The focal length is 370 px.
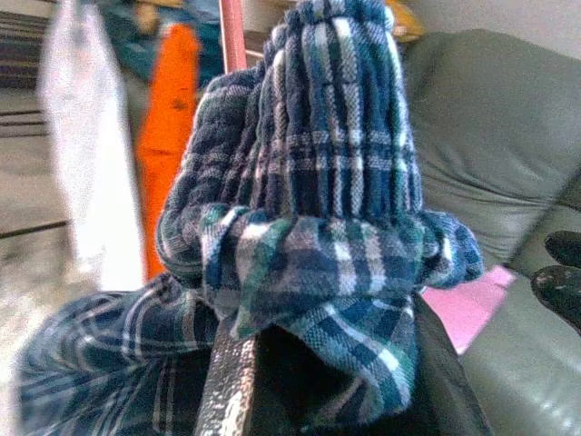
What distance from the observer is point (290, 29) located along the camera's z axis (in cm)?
6.9

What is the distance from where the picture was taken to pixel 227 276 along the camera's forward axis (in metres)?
0.062

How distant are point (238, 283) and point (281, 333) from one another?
0.011m

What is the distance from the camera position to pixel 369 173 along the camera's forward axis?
6.4 cm

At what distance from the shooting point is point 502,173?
3.410 feet

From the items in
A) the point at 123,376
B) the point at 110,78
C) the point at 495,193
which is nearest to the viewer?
the point at 123,376

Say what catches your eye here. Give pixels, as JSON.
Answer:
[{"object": "cloth", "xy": [309, 228]}]

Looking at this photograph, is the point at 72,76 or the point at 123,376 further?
the point at 72,76

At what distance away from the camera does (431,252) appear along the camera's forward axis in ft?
0.211

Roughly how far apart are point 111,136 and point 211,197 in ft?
2.224

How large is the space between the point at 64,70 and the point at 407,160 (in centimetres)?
80.3

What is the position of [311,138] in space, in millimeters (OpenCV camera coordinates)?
(3, -14, 66)

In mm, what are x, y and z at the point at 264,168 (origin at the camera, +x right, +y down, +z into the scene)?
(-6, -9, 72)

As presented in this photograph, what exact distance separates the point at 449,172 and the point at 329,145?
1.137 meters

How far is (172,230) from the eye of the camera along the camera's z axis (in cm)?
7.6

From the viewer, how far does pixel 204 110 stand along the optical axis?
0.282 feet

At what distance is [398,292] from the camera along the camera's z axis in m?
0.060

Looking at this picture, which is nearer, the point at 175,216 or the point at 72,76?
the point at 175,216
